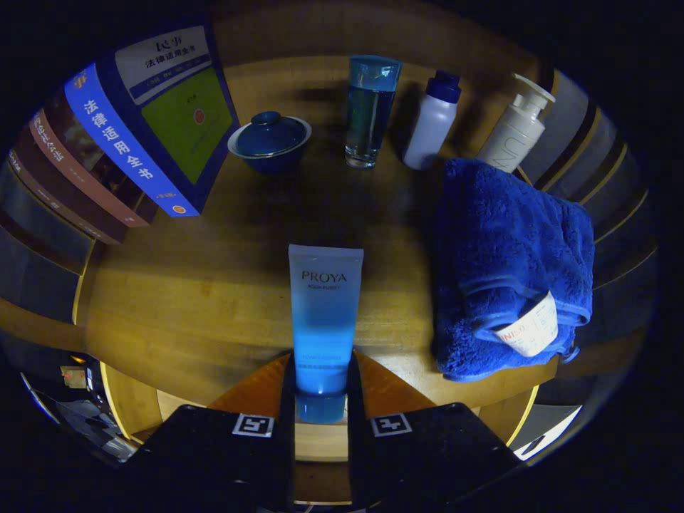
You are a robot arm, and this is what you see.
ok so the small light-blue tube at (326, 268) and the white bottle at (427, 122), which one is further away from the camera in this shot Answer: white bottle
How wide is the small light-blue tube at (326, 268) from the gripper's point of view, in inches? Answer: 1.3
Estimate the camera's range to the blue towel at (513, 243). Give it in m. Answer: 0.096
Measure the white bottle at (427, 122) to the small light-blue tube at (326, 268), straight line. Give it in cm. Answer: 15.8
